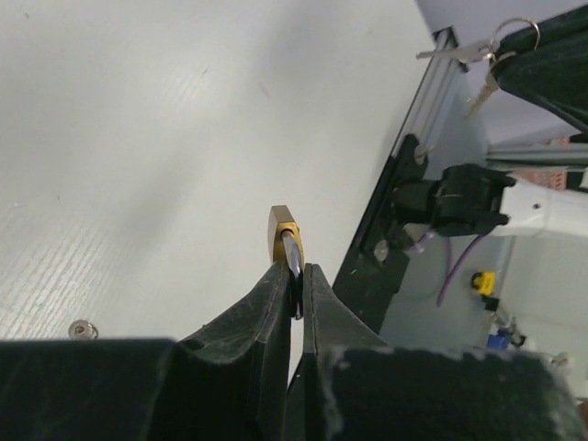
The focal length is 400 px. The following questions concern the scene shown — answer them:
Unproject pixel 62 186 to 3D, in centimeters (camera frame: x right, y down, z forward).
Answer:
(-15.8, -2.3, 27.9)

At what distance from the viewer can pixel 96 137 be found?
0.291m

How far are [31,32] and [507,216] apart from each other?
454 mm

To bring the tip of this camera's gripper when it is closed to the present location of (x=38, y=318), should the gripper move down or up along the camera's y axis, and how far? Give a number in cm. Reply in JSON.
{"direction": "down", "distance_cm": 4.8}

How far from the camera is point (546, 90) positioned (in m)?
0.139

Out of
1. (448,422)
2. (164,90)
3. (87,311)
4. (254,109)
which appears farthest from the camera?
(254,109)

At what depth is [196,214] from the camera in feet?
1.154

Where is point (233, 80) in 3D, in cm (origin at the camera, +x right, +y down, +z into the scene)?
(-5.4, -12.8, 36.7)

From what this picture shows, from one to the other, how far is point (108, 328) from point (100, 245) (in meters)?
0.064

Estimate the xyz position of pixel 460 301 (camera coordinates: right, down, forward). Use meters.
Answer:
(0.335, 0.163, 0.779)

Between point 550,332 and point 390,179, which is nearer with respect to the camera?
point 390,179

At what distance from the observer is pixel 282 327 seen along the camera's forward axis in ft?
0.324

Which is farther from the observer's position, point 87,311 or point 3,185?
point 87,311

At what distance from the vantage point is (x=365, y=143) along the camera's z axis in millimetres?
512

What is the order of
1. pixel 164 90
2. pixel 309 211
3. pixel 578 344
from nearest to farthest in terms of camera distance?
pixel 164 90 < pixel 309 211 < pixel 578 344

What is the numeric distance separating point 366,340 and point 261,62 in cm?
35.7

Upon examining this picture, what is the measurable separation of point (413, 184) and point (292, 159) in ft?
0.650

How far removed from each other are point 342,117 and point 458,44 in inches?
13.07

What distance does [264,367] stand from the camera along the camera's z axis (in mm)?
65

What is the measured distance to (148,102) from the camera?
0.314m

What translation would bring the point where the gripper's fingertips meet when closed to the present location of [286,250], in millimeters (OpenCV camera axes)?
(-5, -7, 4)

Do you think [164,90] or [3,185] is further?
[164,90]

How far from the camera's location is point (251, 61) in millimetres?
378

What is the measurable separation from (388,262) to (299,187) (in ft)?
0.687

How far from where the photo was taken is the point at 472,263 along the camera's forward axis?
0.799 meters

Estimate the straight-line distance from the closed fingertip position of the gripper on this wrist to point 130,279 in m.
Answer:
0.214

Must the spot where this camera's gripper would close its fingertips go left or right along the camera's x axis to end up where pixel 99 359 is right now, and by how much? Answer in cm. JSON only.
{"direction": "left", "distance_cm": 1.9}
